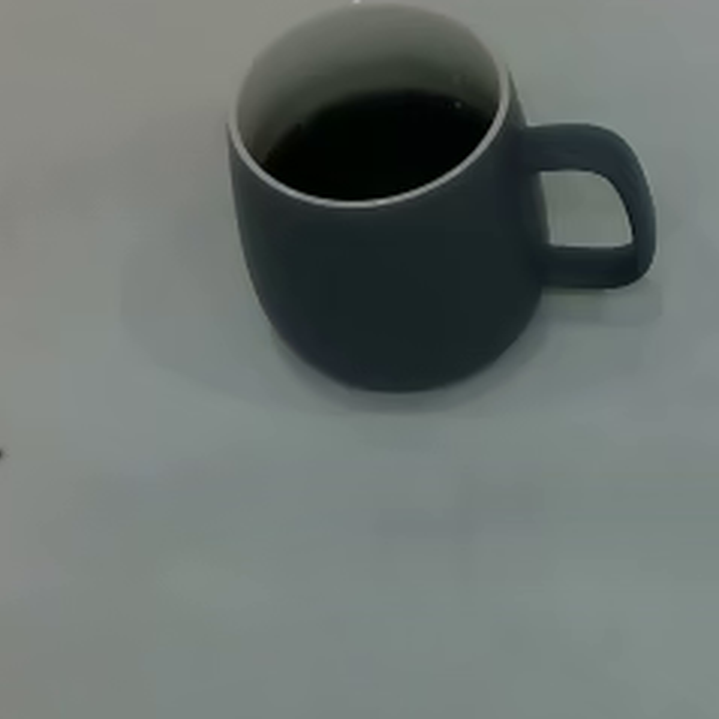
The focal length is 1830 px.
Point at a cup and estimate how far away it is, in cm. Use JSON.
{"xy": [398, 290], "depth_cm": 53.5}
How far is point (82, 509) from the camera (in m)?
0.56
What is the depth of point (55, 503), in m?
0.56
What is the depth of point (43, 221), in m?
0.61
